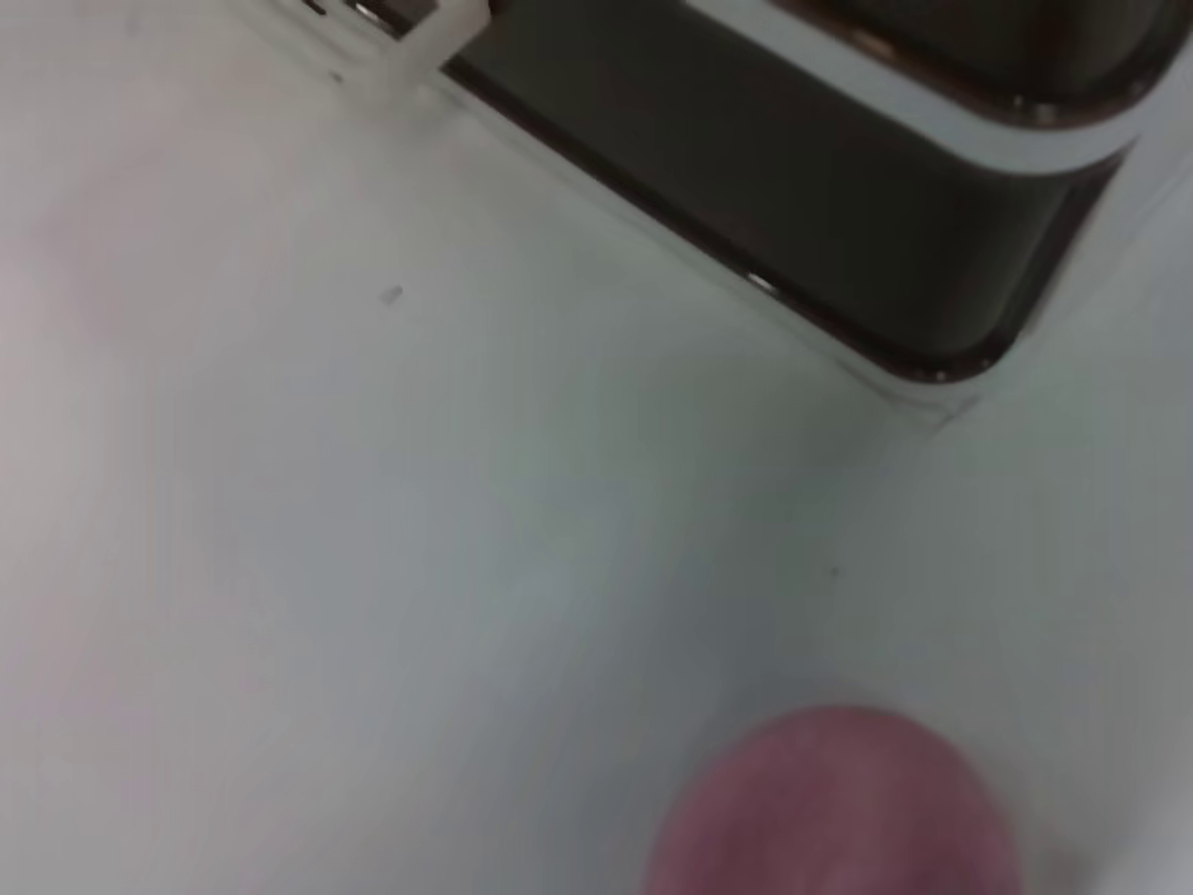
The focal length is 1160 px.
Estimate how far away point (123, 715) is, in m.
0.245
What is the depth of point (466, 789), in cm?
22.8
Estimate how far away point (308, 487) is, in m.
0.257
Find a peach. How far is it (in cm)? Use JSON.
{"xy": [837, 804], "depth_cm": 20.7}
